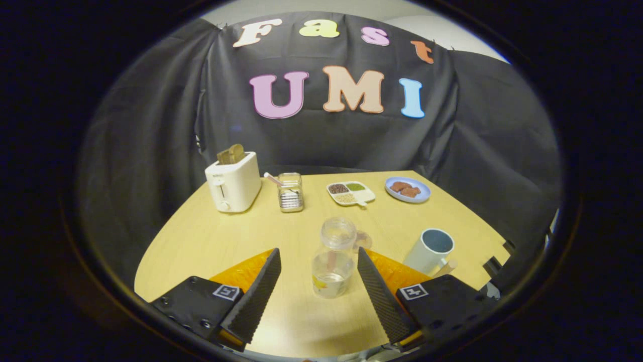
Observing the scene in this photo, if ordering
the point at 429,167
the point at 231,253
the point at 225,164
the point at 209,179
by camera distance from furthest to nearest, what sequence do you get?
the point at 429,167 > the point at 225,164 > the point at 209,179 > the point at 231,253

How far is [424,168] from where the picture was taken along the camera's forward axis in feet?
3.143

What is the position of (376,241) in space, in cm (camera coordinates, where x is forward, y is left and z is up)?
(36.8, -12.3, -15.1)

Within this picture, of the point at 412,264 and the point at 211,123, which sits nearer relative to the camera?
the point at 412,264

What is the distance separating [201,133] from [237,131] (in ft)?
0.749

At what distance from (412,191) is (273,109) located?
2.490 feet

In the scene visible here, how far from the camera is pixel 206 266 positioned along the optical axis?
25.3 cm

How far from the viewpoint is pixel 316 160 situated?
848 mm

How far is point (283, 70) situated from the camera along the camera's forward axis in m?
0.603

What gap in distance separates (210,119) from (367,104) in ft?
2.783

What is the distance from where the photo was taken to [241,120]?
27.09 inches

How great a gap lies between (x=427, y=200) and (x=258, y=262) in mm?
644

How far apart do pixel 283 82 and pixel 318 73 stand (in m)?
0.182

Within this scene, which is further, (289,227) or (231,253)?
(289,227)

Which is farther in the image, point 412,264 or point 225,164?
point 225,164

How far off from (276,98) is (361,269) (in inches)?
33.15

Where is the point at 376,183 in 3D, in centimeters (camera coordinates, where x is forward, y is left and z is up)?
(69.7, -22.3, 1.8)

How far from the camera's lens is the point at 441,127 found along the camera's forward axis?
857 mm

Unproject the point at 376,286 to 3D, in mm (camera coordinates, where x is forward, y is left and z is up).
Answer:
(88, -34, -76)

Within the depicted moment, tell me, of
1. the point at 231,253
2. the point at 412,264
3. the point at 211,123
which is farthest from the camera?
the point at 211,123

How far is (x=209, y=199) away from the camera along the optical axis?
51.5 centimetres

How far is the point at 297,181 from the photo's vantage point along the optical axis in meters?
0.500

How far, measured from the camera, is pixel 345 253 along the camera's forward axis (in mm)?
167
